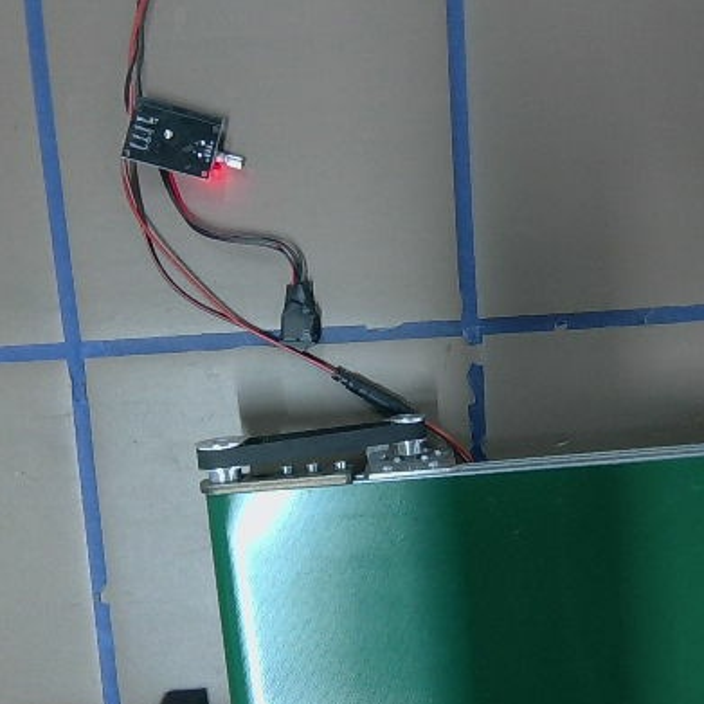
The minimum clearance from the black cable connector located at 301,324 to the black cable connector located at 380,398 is 2.1cm.
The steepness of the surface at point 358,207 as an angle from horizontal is 0°.
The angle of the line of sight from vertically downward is 6°.
